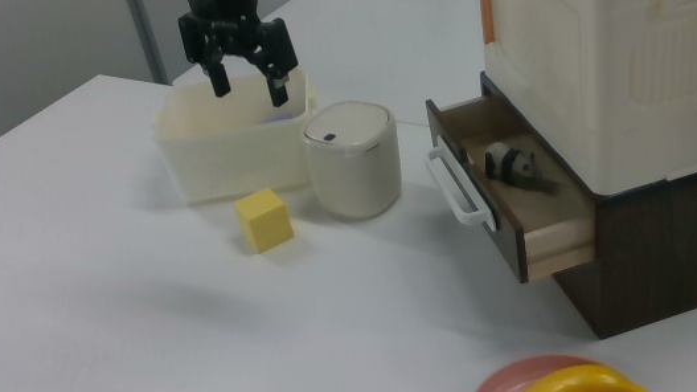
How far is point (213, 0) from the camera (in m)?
0.863
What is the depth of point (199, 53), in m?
0.970
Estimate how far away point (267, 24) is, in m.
0.877
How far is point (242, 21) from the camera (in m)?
0.889
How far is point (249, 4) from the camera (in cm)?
88.5
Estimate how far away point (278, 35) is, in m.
0.886
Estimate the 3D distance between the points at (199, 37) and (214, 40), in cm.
5.3
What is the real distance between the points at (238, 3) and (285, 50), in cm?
7.3
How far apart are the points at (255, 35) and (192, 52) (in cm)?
10.9
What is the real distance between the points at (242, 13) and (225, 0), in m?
0.024
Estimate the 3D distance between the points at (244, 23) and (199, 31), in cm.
8.5
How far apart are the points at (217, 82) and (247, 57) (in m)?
0.088
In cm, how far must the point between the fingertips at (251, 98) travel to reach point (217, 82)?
4.8
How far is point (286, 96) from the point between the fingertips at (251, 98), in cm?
5.7
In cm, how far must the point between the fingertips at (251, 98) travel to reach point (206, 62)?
6.7
